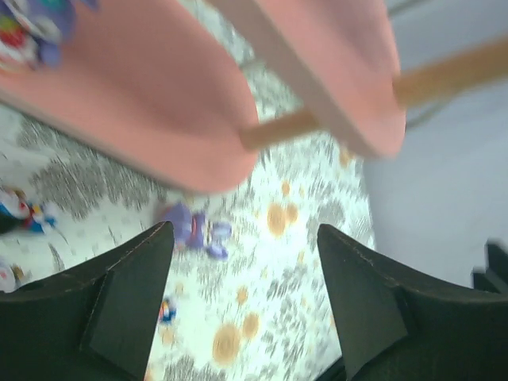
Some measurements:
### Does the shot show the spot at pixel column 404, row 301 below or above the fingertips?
The spot at pixel column 404, row 301 appears below the fingertips in the shot.

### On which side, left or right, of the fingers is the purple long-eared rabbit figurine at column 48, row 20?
Left, judging by the image.

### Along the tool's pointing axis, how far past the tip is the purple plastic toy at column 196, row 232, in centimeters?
Estimated 7.3 centimeters.

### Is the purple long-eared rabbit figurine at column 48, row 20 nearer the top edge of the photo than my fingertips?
Yes.

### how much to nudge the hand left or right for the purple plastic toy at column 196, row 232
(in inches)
Something like 1.8 inches left.

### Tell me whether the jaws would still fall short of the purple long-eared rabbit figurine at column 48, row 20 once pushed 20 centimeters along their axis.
No

